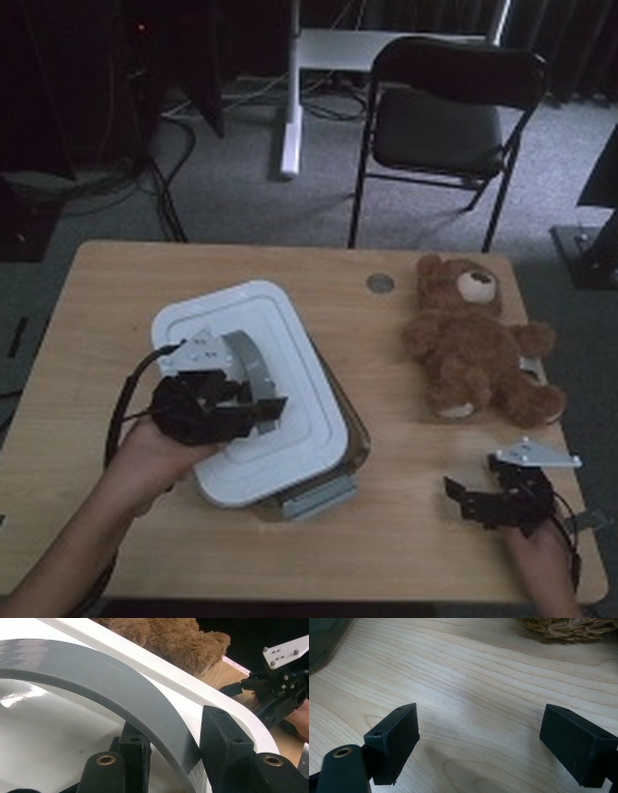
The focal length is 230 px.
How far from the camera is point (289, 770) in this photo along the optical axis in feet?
0.210

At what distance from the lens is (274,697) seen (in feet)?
1.153

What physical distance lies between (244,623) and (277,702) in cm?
89.8

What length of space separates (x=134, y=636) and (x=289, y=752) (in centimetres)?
32.6

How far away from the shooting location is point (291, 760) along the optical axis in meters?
0.372

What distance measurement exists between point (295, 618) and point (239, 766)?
3.801 feet

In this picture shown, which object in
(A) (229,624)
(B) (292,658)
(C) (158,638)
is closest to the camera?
(B) (292,658)

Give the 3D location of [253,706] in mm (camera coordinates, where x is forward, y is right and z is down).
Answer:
(429, 190, 2)

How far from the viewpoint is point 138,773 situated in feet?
0.248

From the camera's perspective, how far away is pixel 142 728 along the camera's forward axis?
0.076m

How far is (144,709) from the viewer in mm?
82

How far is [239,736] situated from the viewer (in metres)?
0.077

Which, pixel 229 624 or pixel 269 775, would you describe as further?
pixel 229 624

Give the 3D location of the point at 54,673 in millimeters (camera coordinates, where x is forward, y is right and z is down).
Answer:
(70, -31, -10)

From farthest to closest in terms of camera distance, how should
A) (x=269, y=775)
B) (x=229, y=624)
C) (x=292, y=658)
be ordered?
(x=229, y=624) → (x=292, y=658) → (x=269, y=775)

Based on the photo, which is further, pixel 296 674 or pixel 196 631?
pixel 196 631

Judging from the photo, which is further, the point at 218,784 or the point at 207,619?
the point at 207,619

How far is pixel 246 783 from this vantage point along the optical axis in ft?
0.246

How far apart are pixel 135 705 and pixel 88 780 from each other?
0.100ft

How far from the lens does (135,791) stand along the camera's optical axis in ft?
0.251

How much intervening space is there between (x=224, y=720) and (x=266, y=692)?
13.50 inches

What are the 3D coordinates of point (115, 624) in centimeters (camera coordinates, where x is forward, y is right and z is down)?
(38.7, -6.5, -13.6)
